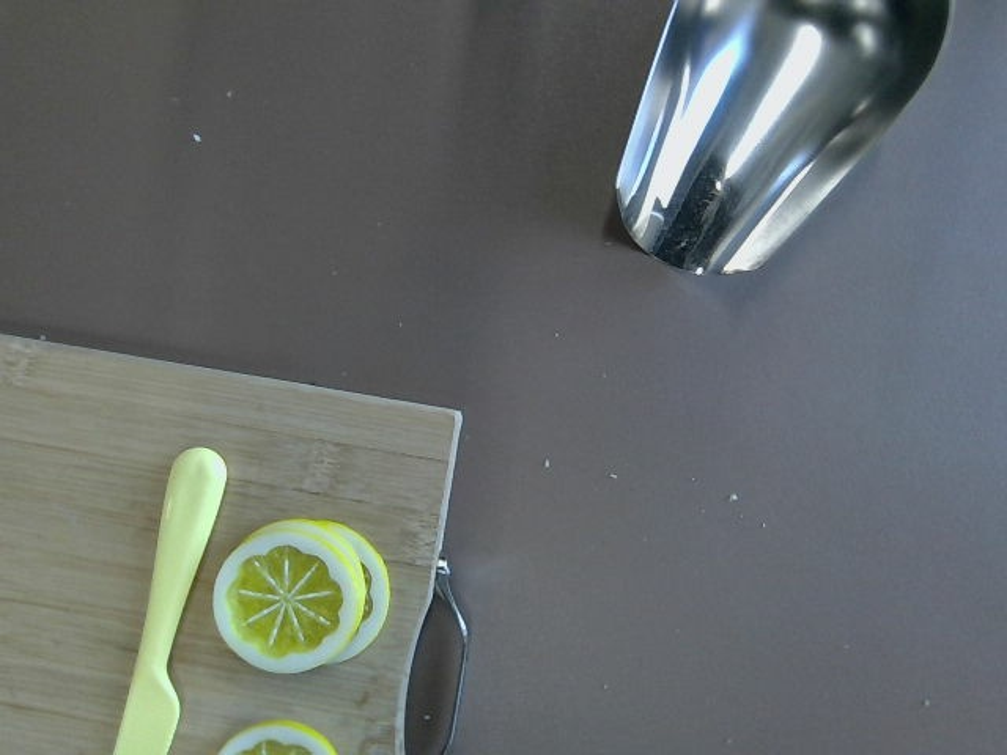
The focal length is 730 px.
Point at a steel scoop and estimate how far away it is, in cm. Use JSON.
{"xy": [771, 93], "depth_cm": 28.1}
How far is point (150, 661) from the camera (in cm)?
29.6
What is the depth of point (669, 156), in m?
0.28
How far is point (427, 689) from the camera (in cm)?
31.6
